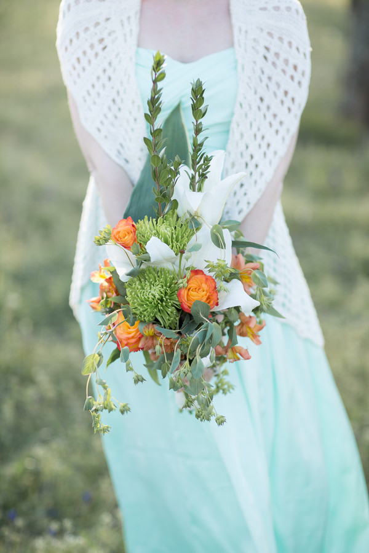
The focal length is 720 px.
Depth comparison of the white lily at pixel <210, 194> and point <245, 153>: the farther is point <245, 153>.
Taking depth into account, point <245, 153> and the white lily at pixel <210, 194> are 0.3 m apart.
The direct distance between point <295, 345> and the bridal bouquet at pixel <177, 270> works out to 0.5 m.
